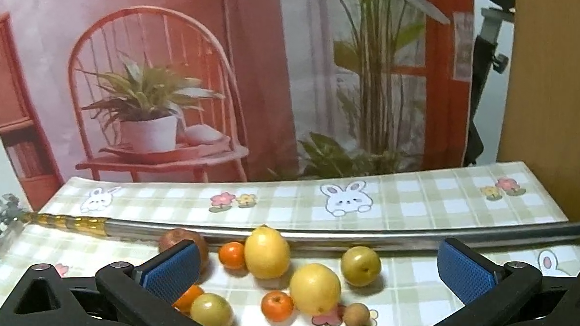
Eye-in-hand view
the orange seen at (232, 252) distance from viewpoint ... 44.3 cm
width of the yellow-green fruit seen at (267, 252) ... 5.5 cm
